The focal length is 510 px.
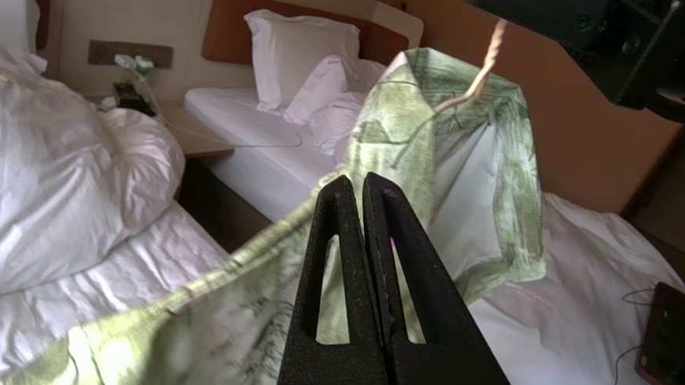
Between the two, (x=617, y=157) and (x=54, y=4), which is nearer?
(x=54, y=4)

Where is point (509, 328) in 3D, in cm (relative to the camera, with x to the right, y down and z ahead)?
(44.2, 36.4, 134.4)

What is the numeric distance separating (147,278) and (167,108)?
1214mm

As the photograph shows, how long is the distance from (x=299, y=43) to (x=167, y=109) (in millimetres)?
644

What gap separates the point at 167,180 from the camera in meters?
1.24

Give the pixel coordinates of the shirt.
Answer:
(468, 162)

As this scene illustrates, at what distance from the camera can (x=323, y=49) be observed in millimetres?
2354

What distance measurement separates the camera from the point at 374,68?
2.49m

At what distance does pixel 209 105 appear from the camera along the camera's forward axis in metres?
2.08

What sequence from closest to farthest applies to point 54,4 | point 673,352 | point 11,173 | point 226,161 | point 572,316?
point 11,173, point 673,352, point 572,316, point 54,4, point 226,161

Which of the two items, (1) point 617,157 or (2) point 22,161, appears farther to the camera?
(1) point 617,157

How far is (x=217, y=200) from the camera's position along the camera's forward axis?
2.19 m

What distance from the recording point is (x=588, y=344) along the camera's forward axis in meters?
1.32

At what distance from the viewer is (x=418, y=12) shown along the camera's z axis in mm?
2888

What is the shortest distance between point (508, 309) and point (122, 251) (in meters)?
1.01

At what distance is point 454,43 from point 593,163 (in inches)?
36.95

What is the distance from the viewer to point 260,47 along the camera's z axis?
2.15 meters

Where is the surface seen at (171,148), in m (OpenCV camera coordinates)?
(-0.466, -0.118, 1.332)
